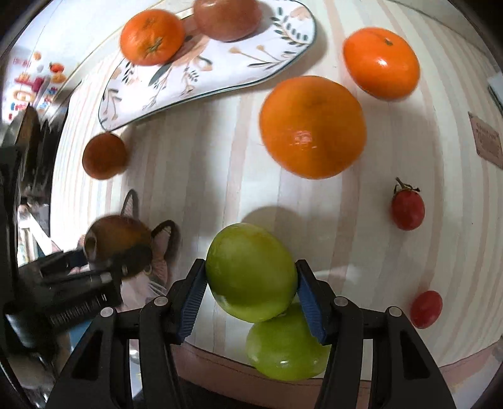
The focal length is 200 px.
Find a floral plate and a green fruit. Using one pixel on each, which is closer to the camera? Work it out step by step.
Floral plate: pixel (207, 67), depth ≈ 14.9 cm
Green fruit: pixel (250, 270), depth ≈ 9.3 cm
Compare the depths: 9.3 < 14.9
Closer: green fruit
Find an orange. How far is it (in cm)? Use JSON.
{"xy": [311, 122], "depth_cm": 8.3}
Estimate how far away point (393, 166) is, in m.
0.111
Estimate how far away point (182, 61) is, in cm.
15.9
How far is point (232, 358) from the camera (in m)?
0.149
